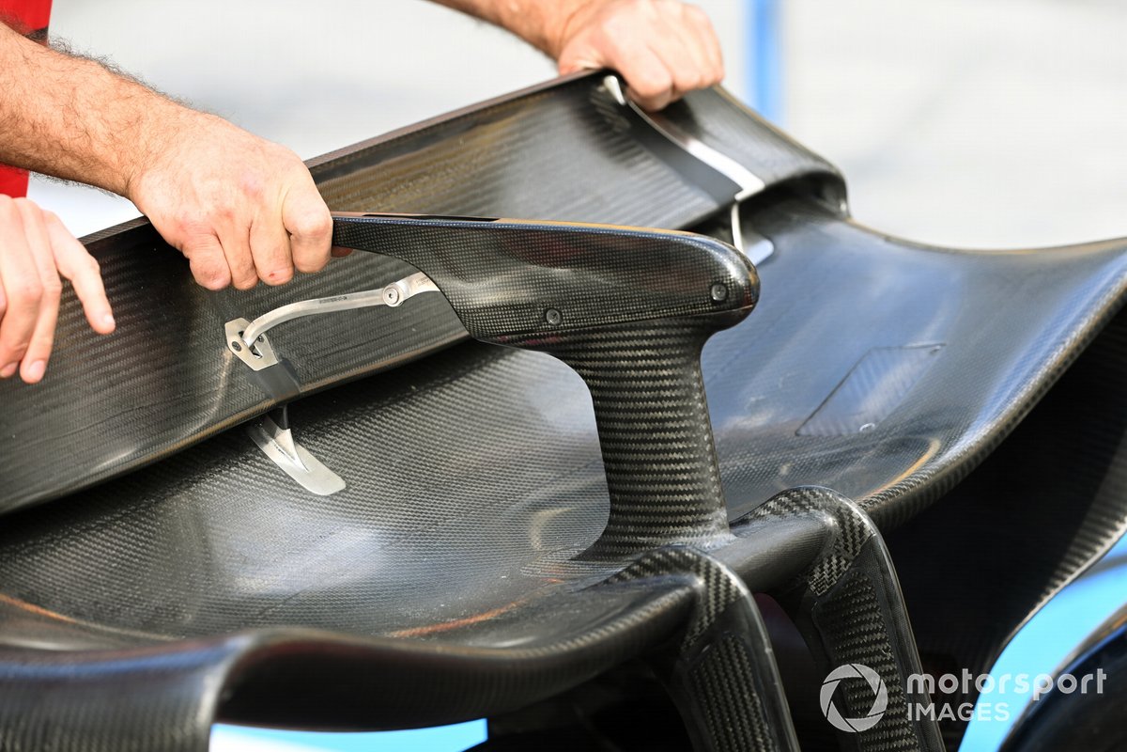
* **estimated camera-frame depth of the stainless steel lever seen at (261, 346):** 36.6 inches
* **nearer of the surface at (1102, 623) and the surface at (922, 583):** the surface at (1102, 623)
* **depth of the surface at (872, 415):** 39.6 inches
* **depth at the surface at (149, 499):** 35.5 inches
